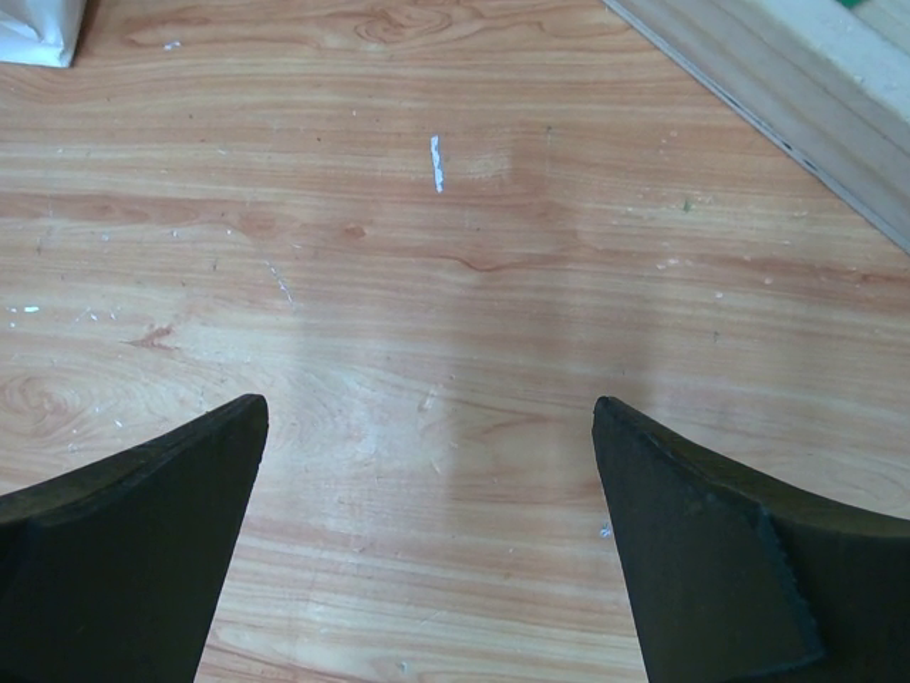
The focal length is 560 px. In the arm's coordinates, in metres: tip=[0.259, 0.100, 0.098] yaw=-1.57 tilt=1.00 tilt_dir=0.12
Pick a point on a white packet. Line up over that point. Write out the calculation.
White packet: at (39, 29)
Going straight down, the gripper lands at: (471, 409)
Error right in the picture ≈ -0.210 m
Error up in the picture ≈ 0.183 m
Picture right, in the arm's axes = (cos(yaw), sin(yaw)) = (cos(-1.57), sin(-1.57)) = (0.001, -1.000)
Picture up, in the arm's axes = (-sin(yaw), cos(yaw)) = (1.000, 0.001)
Move = error right × picture right + error up × picture up = -0.210 × (0.001, -1.000) + 0.183 × (1.000, 0.001) = (0.183, 0.210) m
Target = tip + move = (0.259, 0.100) + (0.183, 0.210) = (0.442, 0.310) m
Length of the move = √(0.183² + 0.210²) = 0.279 m
Already lined up (within 0.02 m)? 0.279 ≥ 0.02, so no
